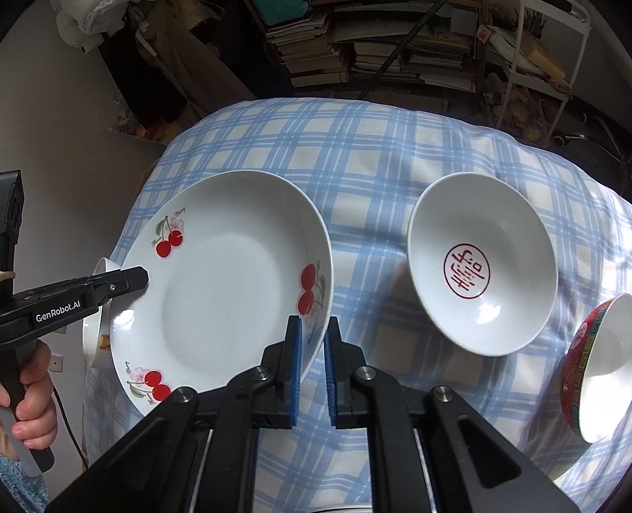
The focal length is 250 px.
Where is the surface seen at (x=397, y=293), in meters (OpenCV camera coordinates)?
(0.058, 0.026, 0.171)

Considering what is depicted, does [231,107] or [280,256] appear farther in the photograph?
[231,107]

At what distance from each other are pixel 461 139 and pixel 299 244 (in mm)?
189

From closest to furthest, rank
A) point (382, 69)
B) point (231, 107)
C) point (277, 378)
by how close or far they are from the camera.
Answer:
point (277, 378), point (231, 107), point (382, 69)

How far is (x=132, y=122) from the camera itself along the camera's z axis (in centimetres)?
65.8

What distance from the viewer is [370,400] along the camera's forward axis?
2.66 inches

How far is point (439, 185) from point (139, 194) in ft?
1.470

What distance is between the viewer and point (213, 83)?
686 millimetres

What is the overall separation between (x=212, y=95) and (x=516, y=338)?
101.7cm

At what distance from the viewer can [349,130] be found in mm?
233

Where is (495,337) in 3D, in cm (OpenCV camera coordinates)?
(11.2, 5.0, 12.4)

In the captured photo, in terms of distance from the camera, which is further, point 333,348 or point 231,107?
point 231,107

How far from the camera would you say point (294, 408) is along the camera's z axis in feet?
0.222

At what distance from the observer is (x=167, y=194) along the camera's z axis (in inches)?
12.26

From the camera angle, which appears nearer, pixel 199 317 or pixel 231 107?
pixel 199 317

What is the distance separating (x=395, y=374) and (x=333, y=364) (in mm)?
89

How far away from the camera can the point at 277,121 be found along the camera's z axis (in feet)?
0.893

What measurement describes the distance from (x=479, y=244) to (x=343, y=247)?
10.7 cm

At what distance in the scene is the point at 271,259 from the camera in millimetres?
162

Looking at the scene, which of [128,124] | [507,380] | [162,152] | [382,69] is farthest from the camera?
[162,152]

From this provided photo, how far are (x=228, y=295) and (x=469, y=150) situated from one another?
0.239 metres

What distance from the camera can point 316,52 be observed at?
618mm

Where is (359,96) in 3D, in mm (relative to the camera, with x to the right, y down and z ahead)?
(143, -513, 692)
